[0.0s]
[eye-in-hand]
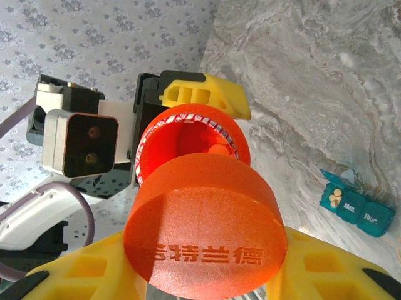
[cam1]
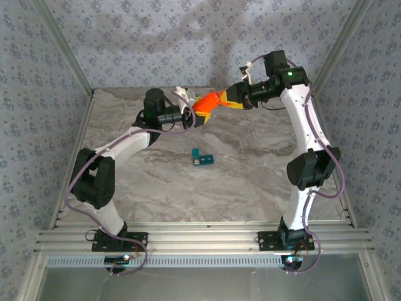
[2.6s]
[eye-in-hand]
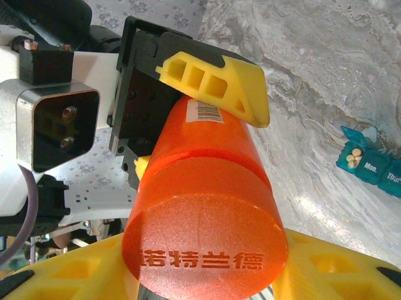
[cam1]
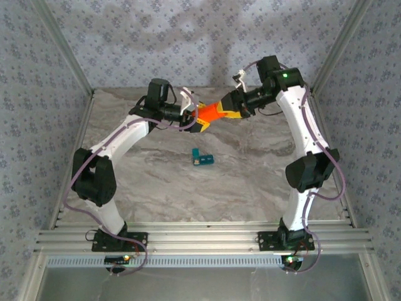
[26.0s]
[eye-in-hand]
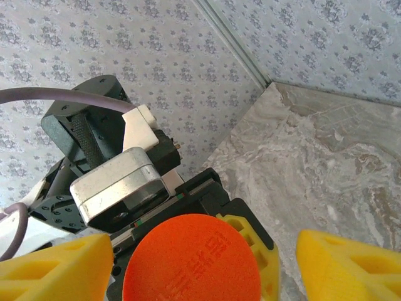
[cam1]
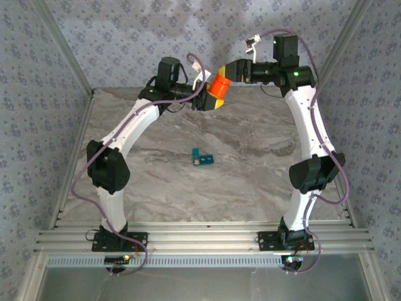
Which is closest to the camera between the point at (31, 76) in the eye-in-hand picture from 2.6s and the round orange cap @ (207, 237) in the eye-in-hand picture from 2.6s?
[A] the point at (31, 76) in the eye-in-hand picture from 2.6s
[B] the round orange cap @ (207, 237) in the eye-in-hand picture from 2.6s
[B]
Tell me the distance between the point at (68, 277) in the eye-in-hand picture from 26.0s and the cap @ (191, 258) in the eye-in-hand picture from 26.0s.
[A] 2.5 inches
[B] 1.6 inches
[B]
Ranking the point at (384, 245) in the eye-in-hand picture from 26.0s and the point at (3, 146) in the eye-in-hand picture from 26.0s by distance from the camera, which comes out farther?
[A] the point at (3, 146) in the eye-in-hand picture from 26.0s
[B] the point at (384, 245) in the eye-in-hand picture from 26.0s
[A]
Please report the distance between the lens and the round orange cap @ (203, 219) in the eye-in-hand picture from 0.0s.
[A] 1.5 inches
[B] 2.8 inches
[B]
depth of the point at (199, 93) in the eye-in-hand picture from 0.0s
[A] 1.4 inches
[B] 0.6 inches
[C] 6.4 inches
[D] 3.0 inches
[C]
